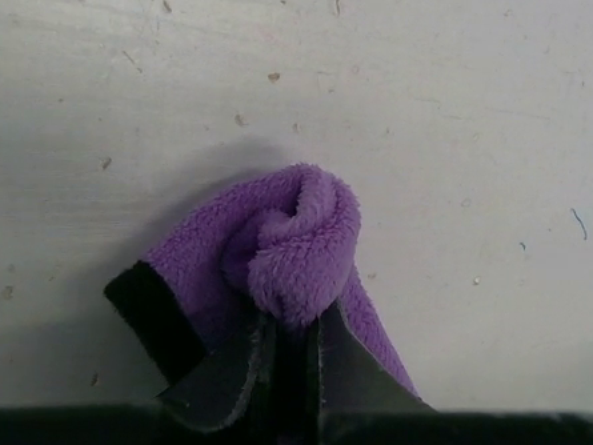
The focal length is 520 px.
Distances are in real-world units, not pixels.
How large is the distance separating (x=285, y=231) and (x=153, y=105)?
0.04 meters

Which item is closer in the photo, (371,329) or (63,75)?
(63,75)

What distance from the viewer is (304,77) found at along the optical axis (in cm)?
14.8

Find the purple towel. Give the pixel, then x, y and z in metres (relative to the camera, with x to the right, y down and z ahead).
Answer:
(289,237), at (-0.001, 0.003, 0.119)

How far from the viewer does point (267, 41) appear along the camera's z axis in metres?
0.14

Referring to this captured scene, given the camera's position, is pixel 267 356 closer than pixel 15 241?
Yes

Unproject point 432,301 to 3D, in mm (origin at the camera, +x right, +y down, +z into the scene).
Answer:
(53, 31, 199)

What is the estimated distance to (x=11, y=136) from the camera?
115 millimetres

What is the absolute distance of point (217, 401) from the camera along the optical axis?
0.07m

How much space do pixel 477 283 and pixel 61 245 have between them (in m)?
0.16

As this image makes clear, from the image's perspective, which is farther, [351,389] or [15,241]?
[15,241]

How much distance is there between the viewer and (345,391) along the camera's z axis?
0.08 m

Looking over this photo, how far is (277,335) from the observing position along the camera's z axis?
0.362 ft

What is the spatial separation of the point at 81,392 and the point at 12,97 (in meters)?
0.07

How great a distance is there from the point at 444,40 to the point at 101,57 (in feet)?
0.36

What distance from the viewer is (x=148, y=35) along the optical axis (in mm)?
124

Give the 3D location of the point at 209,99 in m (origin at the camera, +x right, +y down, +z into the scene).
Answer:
(-0.022, -0.032, 0.135)

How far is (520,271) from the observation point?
225 millimetres
